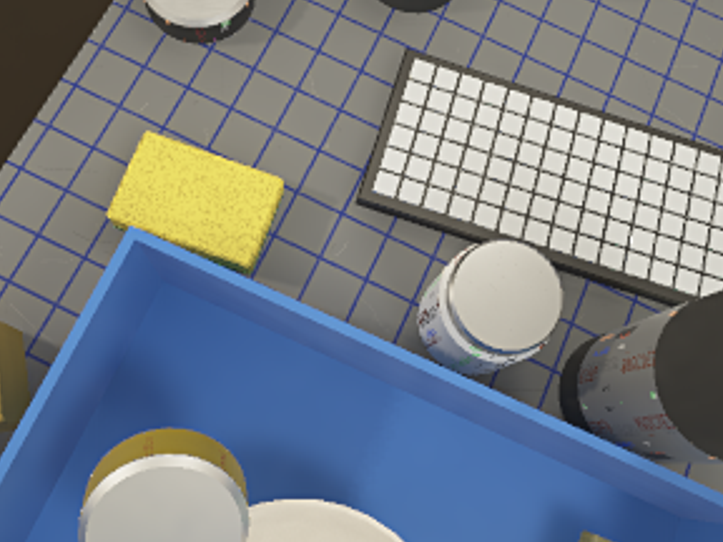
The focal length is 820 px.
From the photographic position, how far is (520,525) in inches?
22.12

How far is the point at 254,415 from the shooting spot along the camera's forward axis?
1.839 ft

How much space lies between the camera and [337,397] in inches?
22.36

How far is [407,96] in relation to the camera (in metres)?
0.605

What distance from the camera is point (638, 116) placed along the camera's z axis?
2.093 feet

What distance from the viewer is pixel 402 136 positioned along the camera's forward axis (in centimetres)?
59.8

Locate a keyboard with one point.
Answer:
(621, 194)
